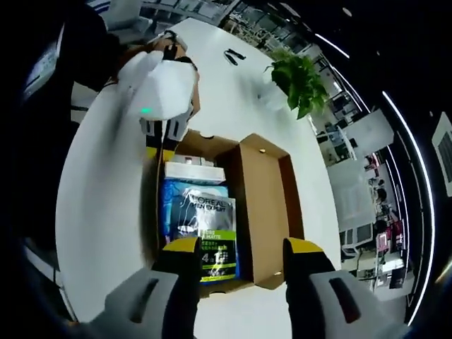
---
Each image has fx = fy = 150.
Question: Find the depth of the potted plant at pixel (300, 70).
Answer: 45.6 cm

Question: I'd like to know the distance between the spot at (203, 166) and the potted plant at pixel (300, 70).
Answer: 53.8 cm

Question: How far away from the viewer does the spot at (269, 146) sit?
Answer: 36.7 cm

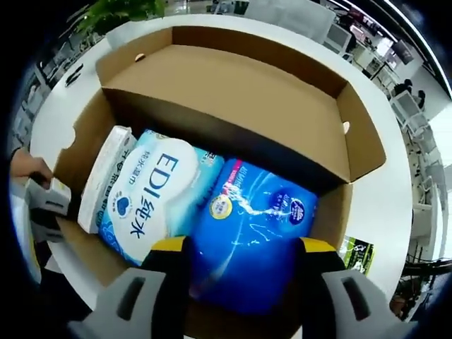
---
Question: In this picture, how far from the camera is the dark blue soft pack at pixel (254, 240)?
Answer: 10.3 cm

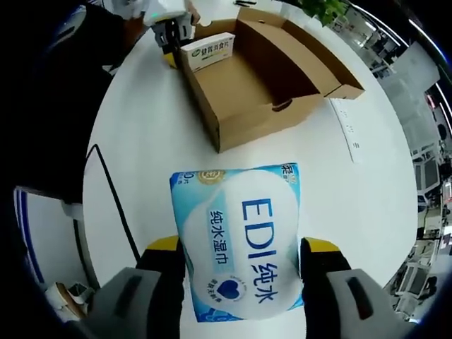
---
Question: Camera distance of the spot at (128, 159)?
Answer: 20.3 cm

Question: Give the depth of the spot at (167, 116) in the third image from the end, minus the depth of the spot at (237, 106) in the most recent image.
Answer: -11.0 cm

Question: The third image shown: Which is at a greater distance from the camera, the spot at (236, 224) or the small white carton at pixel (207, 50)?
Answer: the small white carton at pixel (207, 50)

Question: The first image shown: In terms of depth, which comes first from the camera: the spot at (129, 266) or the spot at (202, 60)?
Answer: the spot at (129, 266)

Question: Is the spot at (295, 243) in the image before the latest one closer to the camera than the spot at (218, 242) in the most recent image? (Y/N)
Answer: N

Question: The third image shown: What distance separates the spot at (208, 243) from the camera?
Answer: 7.9 cm

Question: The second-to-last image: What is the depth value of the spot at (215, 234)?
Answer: 10.3 cm

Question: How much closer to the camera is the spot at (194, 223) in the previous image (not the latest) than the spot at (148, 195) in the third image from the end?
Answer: 14.7 cm

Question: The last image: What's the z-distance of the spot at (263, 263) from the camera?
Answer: 7.7 cm

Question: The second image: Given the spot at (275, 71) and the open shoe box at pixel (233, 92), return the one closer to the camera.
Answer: the open shoe box at pixel (233, 92)

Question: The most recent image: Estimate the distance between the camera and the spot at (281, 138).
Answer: 23.9 cm

